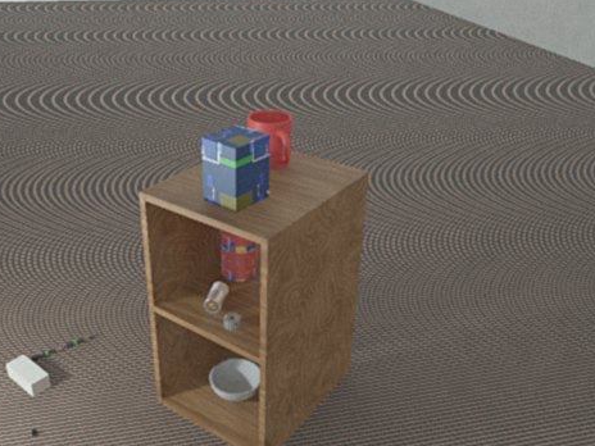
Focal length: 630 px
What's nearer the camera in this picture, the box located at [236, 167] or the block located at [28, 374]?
Between the box located at [236, 167] and the block located at [28, 374], the one more in the foreground is the box.
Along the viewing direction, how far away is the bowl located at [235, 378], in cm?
The z-distance from the camera to the bowl located at [235, 378] is 114.6 centimeters.
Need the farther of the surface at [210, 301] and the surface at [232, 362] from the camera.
Comparing how far the surface at [210, 301] and the surface at [232, 362] are from the camera, the farther is the surface at [232, 362].
